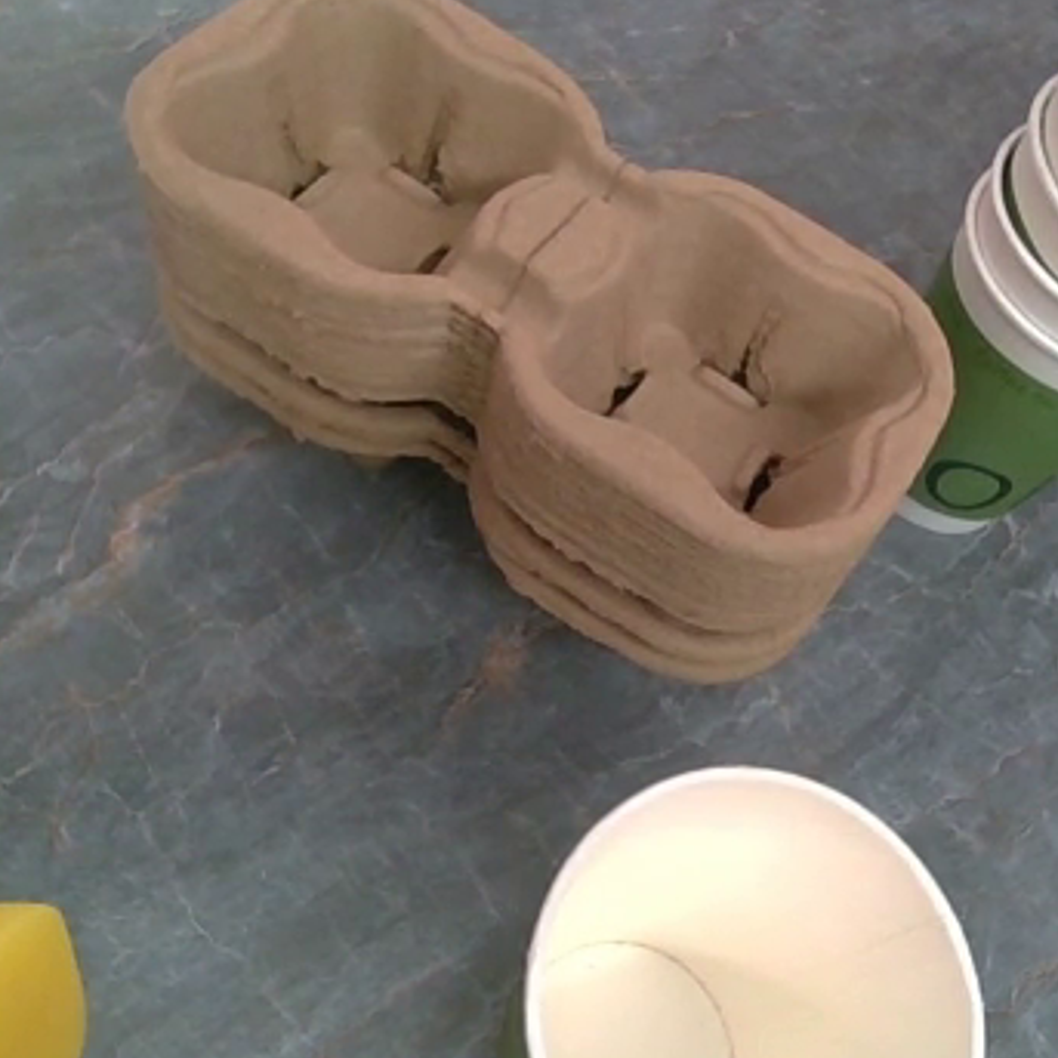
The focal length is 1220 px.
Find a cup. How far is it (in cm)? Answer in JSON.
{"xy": [744, 1050], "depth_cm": 30.3}
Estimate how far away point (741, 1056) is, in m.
0.30
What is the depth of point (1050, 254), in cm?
31.5
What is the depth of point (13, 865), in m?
0.30
